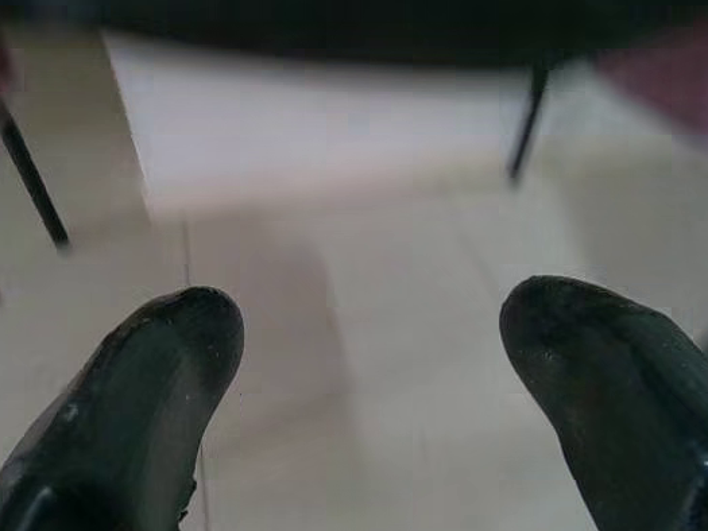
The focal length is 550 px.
camera depth of point column 556, row 291 = 3.5 inches
true distance point column 207, row 342 to point column 159, row 305 = 0.4 inches
point column 700, row 429 depth (from camera) = 2.4 inches
point column 135, row 115 distance to camera = 34.0 inches
